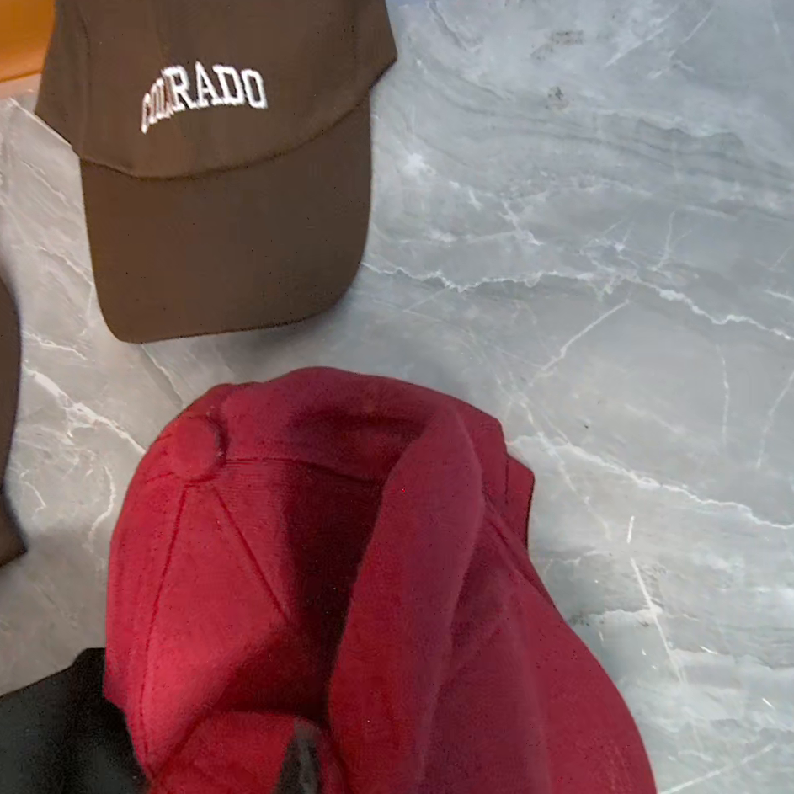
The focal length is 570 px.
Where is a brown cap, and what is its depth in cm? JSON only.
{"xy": [218, 58], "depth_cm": 25.6}
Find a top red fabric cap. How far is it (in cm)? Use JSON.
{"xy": [290, 507], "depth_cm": 14.4}
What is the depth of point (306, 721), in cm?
10.9
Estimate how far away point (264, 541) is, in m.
0.141
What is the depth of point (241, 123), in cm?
27.0
